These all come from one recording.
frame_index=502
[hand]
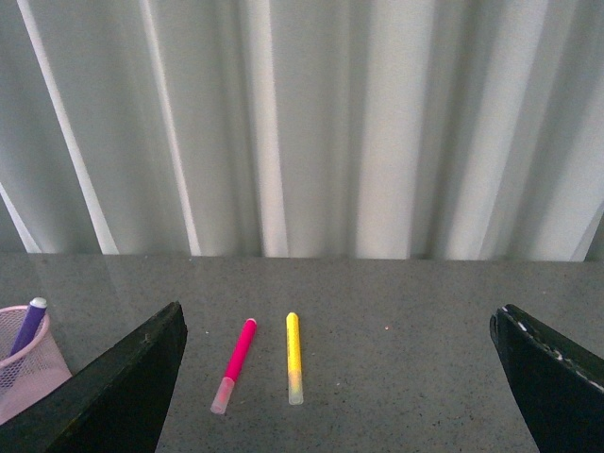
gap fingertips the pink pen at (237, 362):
37.7 cm
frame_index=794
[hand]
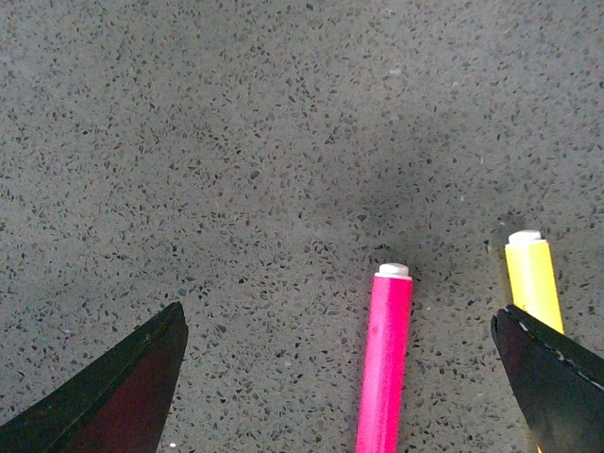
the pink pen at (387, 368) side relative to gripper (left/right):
right
